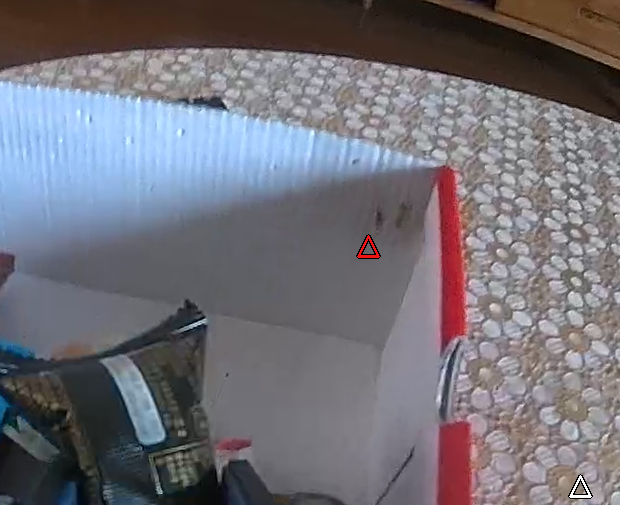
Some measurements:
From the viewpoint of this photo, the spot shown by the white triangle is 293 mm away.
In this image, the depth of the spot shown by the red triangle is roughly 290 mm.
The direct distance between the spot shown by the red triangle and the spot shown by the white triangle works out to 150 mm.
